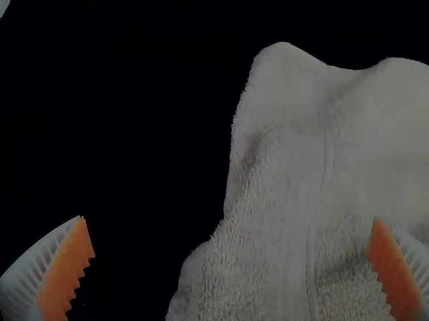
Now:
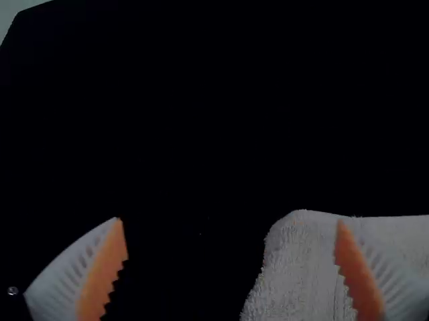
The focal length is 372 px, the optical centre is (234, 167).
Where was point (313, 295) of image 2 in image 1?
[285, 87]
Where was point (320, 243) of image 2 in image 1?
[295, 55]
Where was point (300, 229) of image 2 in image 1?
[280, 43]
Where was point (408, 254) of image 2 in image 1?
[369, 80]
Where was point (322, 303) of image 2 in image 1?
[292, 96]
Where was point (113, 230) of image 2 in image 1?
moved
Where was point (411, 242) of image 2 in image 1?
[372, 74]
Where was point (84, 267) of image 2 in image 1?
moved
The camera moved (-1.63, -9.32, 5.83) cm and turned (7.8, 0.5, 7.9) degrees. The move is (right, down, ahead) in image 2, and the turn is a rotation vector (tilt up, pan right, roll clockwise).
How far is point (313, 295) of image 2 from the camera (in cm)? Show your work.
In image 1: (285, 87)
Lens distortion: too large to triangulate
Depth ~ 18.5 cm
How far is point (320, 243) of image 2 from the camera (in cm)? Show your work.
In image 1: (295, 55)
Lens distortion: too large to triangulate
Depth ~ 20.1 cm
